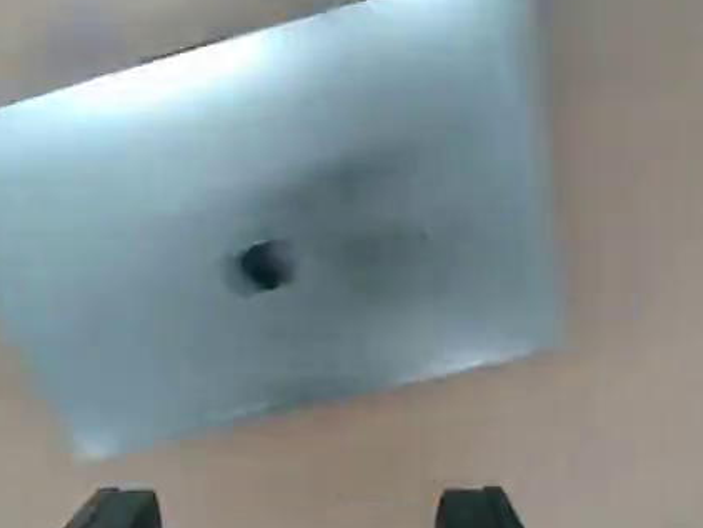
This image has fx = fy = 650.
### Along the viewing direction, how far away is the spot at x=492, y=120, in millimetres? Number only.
325

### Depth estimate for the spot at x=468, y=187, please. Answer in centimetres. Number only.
33.9

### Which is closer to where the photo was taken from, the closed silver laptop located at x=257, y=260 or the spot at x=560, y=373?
closed silver laptop located at x=257, y=260

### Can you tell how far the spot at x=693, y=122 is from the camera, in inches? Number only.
13.4

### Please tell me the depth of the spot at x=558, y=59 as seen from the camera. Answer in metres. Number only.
0.321

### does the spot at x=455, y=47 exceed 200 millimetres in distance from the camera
Yes.

